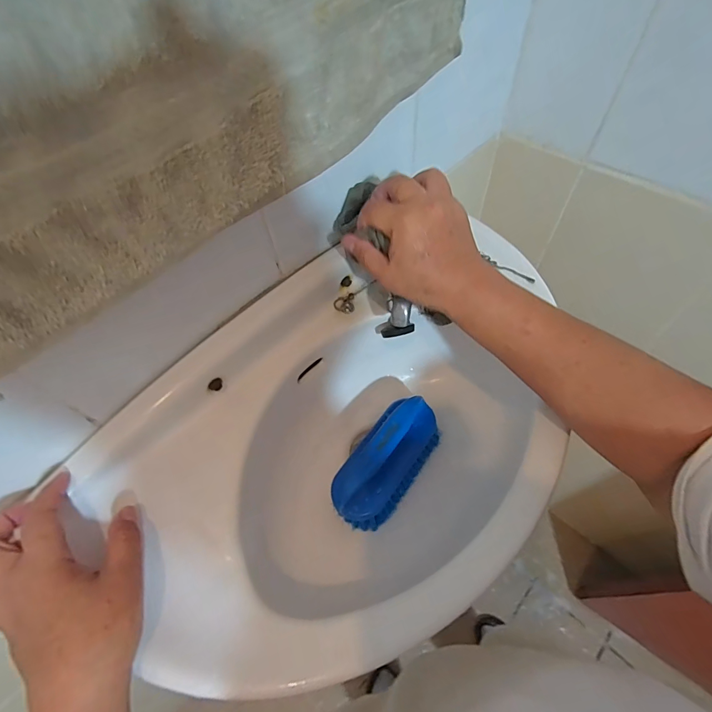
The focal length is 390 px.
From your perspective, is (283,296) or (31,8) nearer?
(31,8)

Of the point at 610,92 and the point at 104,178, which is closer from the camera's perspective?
the point at 104,178

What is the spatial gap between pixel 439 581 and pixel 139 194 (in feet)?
1.037

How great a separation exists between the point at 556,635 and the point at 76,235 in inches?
55.00

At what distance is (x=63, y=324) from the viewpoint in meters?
0.208

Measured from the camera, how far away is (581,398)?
0.287 meters

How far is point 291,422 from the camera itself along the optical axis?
0.426 m

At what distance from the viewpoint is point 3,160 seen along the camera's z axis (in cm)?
15.6

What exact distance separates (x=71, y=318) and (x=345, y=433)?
1.021 feet

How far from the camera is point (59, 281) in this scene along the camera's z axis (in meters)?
0.195

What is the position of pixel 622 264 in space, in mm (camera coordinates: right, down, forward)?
(394, -135, 574)

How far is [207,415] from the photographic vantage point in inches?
13.33

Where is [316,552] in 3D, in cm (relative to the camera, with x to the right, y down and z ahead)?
(-3.8, 19.3, 38.1)

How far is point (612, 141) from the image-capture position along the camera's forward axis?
476 mm

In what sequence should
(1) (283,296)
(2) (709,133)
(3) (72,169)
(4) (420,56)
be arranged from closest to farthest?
1. (3) (72,169)
2. (4) (420,56)
3. (1) (283,296)
4. (2) (709,133)

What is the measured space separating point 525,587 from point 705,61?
122.7 cm

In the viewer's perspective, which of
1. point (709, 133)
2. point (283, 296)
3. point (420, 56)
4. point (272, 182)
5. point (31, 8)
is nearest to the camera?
point (31, 8)

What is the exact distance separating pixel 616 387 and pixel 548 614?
1.149 meters

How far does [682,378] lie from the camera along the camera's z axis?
0.905 feet

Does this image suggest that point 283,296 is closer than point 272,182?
No

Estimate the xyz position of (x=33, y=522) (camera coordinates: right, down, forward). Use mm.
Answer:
(-216, 112, 261)

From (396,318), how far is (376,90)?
0.586ft

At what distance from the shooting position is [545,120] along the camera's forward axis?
499mm
